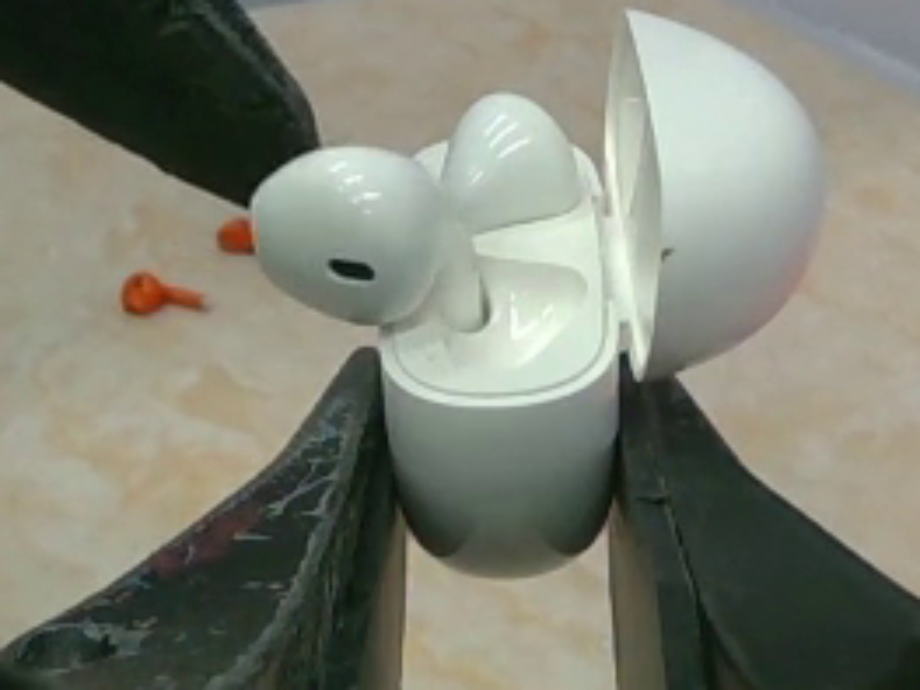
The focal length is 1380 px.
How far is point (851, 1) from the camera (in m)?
0.840
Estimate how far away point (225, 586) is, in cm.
8.5
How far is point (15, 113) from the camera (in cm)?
65.2
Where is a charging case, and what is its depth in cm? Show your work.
Position in the image: (655, 253)
Edges: (399, 481), (743, 57)
Span in the image = sqrt((743 - 399)**2 + (481 - 57)**2) = 546 px
True span ~ 4.8 cm
Depth = focal length * true span / span in the image = 1380 * 4.8 / 546 = 12.1 cm
